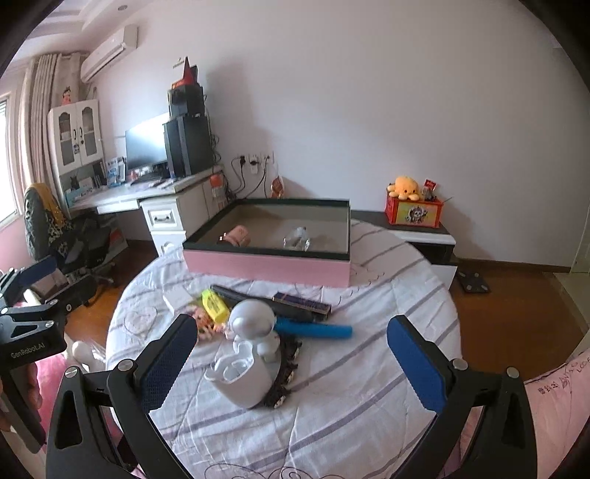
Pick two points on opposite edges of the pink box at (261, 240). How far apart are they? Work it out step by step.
Physical size ≈ 29.8 cm
Edge pixels: (188, 238), (349, 243)
Size in the image = √((349 − 188)² + (243 − 238)²) = 161 px
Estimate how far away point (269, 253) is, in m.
0.323
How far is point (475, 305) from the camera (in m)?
1.052
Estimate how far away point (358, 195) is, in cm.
135.2
